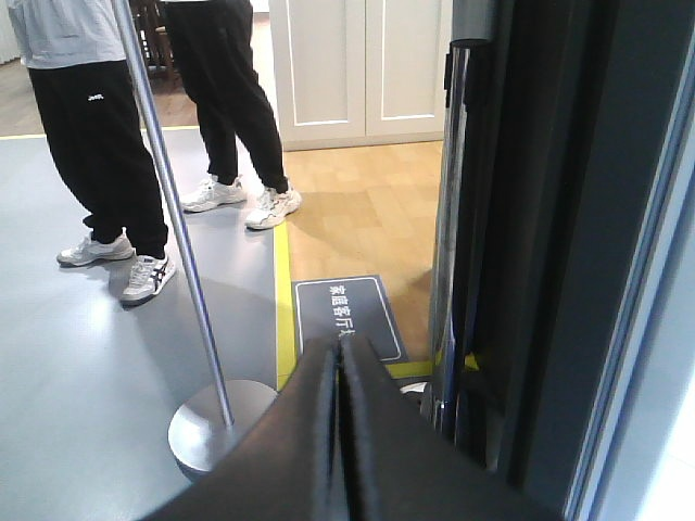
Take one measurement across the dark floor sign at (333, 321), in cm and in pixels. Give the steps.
True size ≈ 29.7 cm
Endpoints: (297, 325), (393, 317)
Size in the image = √((393 - 297)² + (325 - 317)²) = 96 px
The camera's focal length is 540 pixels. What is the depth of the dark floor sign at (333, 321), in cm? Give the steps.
Depth = focal length · true size / size in the image = 540 · 29.7 / 96 = 167.1 cm
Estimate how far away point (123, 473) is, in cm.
122.3
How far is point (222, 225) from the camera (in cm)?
229.1
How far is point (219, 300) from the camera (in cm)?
180.3
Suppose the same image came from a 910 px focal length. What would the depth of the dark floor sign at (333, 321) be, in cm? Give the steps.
Depth = focal length · true size / size in the image = 910 · 29.7 / 96 = 281.5 cm
